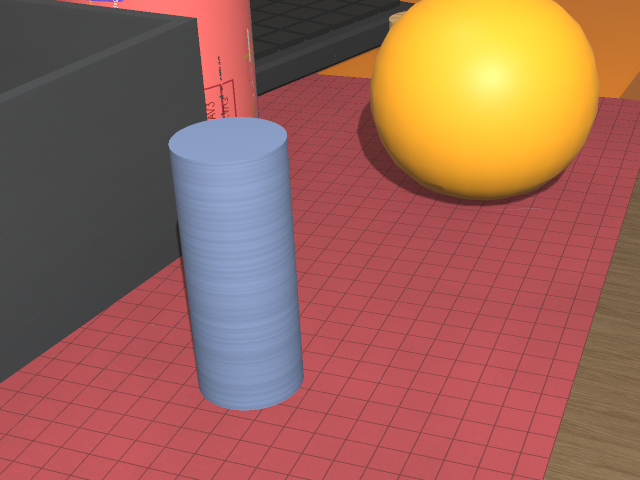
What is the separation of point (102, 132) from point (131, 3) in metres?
0.09

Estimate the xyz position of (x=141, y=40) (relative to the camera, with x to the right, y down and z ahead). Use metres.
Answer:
(-0.053, -0.059, 0.312)

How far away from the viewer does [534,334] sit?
29.8 centimetres

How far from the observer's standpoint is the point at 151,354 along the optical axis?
298 millimetres

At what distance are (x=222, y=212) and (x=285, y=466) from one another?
6.3 cm

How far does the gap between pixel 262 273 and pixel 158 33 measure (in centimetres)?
10.1

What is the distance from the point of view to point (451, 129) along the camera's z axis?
338mm

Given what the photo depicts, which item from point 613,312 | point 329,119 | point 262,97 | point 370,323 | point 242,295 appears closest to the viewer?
point 242,295

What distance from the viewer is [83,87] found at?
29.4 cm

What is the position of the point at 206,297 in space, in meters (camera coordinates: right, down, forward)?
(-0.028, 0.014, 0.260)

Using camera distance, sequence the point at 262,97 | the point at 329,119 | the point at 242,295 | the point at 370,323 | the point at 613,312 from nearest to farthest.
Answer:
1. the point at 242,295
2. the point at 370,323
3. the point at 329,119
4. the point at 262,97
5. the point at 613,312

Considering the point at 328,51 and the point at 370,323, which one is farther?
the point at 328,51

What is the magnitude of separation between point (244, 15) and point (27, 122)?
143 millimetres

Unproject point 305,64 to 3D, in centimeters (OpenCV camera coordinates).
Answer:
(-0.7, -8.4, 50.1)

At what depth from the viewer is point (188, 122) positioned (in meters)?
0.34

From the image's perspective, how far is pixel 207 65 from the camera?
39.0cm

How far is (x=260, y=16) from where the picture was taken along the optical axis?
1.784 feet

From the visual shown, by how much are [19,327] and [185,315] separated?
5.0cm

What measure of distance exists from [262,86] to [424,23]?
5.94 inches

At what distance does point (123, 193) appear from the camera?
31.8 centimetres

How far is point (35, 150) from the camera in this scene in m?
0.28

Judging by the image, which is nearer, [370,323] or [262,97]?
[370,323]
